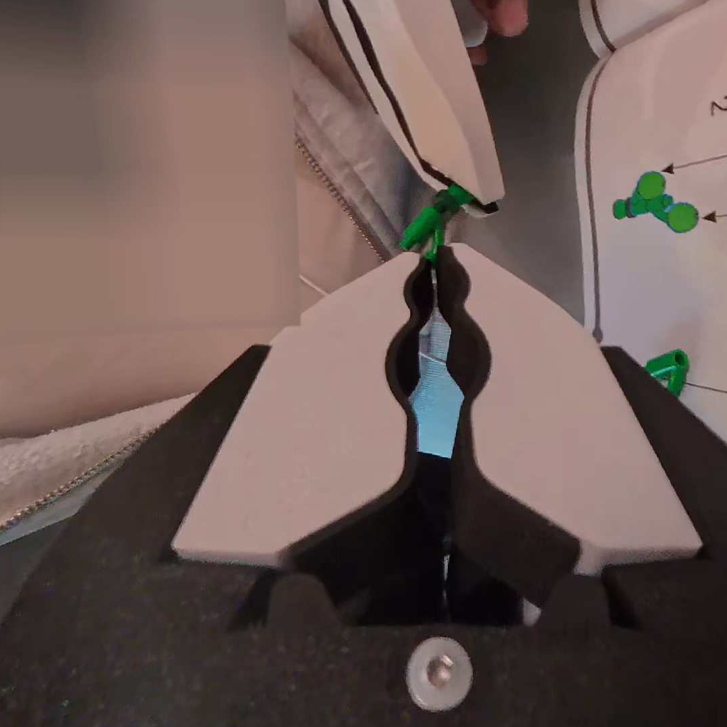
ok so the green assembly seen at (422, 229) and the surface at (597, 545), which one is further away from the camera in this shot the green assembly seen at (422, 229)
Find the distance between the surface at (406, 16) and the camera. 11.2 centimeters
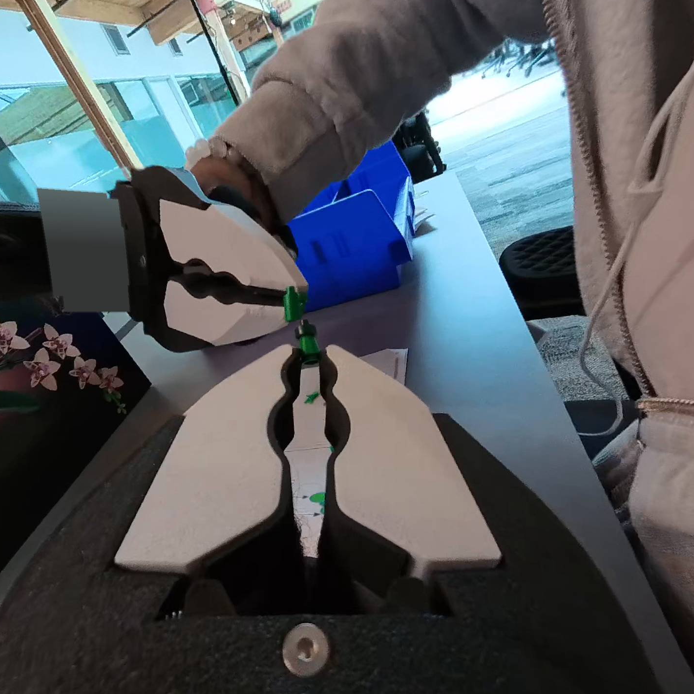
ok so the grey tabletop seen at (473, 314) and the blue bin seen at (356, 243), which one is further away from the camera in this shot the blue bin
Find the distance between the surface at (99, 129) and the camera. 391.7 centimeters
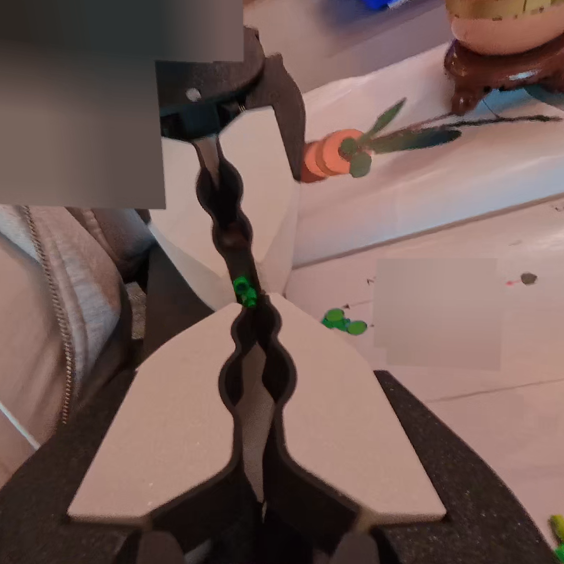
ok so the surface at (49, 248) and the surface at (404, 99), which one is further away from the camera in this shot the surface at (404, 99)
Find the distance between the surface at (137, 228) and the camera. 27.8 centimeters
